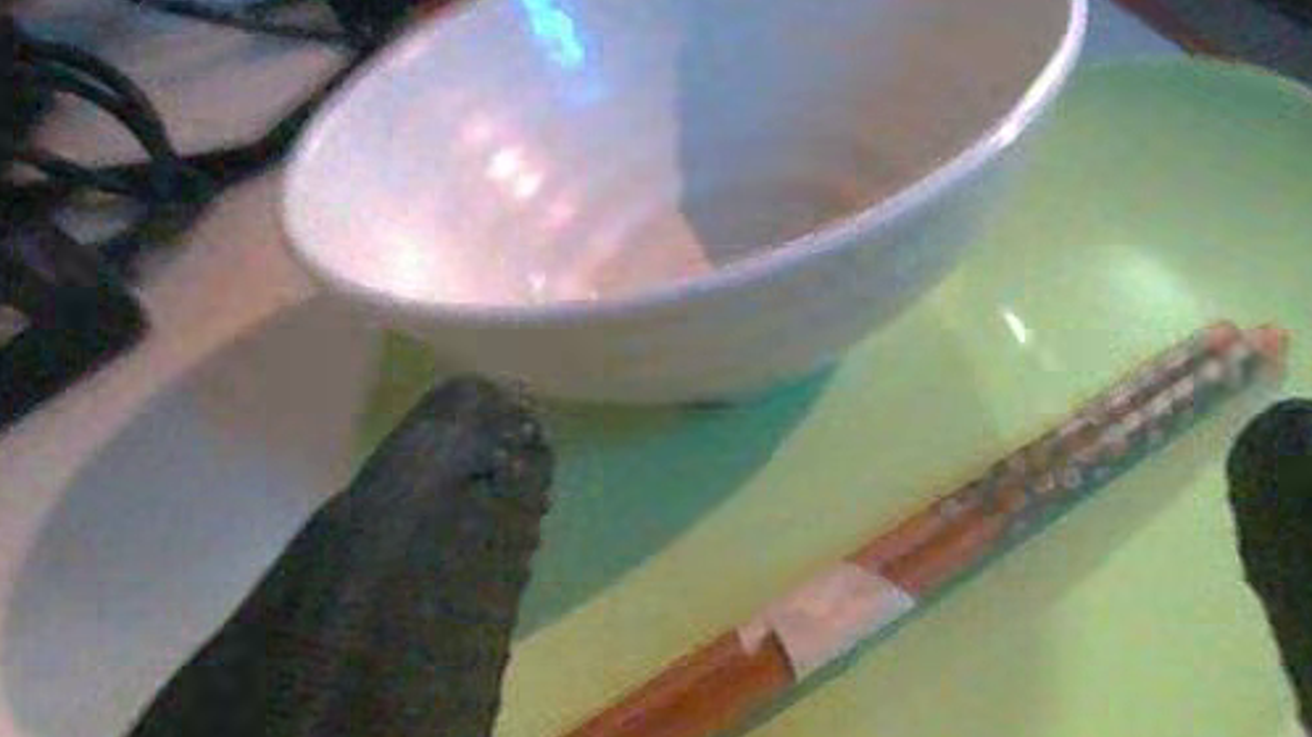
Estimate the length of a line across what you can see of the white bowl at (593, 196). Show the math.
Real size ≈ 12.6 cm
Edge pixels: (329, 285), (1081, 34)
Size in the image = √((1081 - 329)² + (285 - 34)²) = 793 px
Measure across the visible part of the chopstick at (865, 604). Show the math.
Real size ≈ 1.2 cm
Edge pixels: (840, 565), (880, 627)
Size in the image = √((880 - 840)² + (627 - 565)²) = 74 px
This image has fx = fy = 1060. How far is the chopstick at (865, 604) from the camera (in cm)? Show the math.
Depth = focal length × real size / size in the image = 1060 × 1.2 / 74 = 17.2 cm
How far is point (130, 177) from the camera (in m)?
0.36
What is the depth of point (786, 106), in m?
0.26
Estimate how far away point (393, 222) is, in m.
0.21
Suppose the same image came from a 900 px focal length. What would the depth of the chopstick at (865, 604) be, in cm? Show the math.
Depth = focal length × real size / size in the image = 900 × 1.2 / 74 = 14.6 cm
